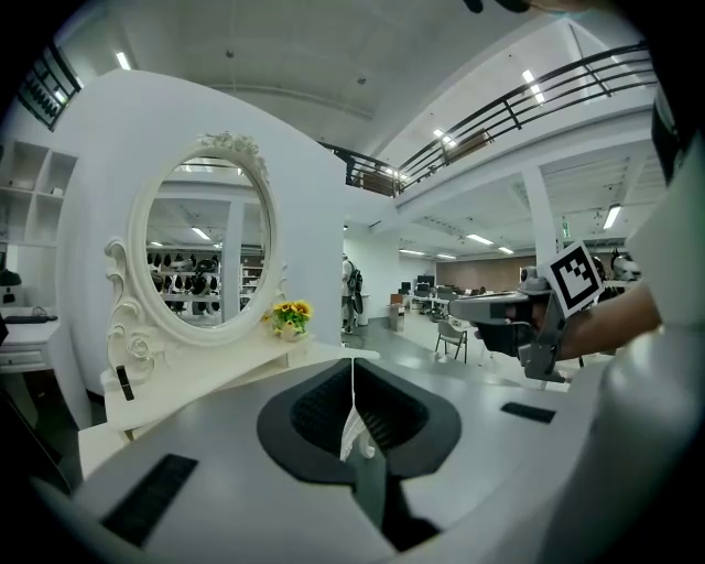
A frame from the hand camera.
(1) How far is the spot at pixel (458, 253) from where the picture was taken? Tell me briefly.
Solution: It's roughly 5.09 m from the lens.
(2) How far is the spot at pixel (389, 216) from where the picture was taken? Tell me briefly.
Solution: It's roughly 3.41 m from the lens.
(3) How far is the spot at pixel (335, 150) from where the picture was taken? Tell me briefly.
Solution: It's roughly 2.88 m from the lens.
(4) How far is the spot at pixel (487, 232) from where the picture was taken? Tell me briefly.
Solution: It's roughly 3.72 m from the lens.
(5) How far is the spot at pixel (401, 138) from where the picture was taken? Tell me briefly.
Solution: It's roughly 3.58 m from the lens.
